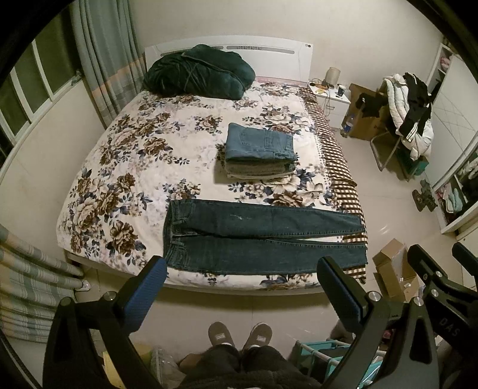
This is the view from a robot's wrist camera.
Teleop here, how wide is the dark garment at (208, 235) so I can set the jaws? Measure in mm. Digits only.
289
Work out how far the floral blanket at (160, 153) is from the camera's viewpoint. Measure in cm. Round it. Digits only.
95
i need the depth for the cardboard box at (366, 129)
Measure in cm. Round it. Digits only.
169
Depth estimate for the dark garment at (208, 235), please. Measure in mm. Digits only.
731
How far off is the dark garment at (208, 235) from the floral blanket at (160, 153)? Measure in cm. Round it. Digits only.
57
